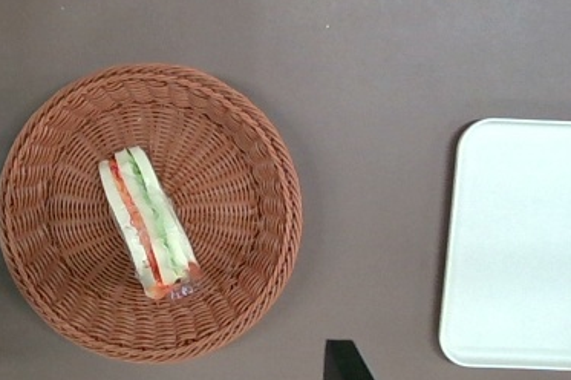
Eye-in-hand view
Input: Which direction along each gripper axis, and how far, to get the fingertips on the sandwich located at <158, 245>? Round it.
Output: 2cm to the left / 8cm down / 35cm forward.
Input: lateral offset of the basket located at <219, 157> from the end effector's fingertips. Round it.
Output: 4cm to the right.
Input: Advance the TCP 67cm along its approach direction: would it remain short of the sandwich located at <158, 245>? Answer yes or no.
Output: No.
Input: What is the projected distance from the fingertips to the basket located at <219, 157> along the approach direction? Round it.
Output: 44cm.
